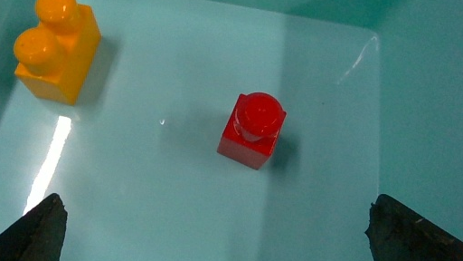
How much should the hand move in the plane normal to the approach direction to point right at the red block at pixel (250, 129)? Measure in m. The gripper should go 0.028 m to the right and 0.035 m down.
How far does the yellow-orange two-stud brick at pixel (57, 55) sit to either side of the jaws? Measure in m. About 0.085 m to the left.
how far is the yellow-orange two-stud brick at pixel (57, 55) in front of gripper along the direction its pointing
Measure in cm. Close to 13.0 cm.
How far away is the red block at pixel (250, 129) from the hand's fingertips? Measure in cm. I'd put it at 10.1 cm.
